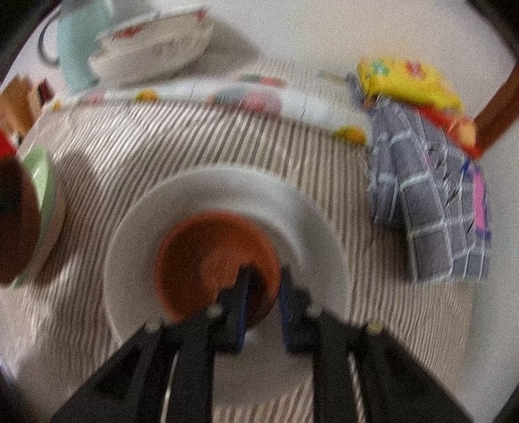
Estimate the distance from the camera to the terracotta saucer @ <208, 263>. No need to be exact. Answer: around 113 millimetres
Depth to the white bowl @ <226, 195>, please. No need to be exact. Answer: around 111 millimetres
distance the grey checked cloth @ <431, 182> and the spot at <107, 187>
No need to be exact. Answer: around 293 millimetres
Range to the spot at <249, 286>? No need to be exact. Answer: around 100 millimetres
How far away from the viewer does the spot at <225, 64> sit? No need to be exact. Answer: around 239 millimetres
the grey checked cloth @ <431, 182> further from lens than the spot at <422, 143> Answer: no
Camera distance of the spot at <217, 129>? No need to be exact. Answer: around 184 millimetres
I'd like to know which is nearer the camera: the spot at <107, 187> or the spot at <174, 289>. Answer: the spot at <174, 289>
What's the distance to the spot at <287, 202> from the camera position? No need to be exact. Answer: around 106 millimetres
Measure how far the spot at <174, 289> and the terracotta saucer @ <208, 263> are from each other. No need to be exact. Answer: around 25 millimetres
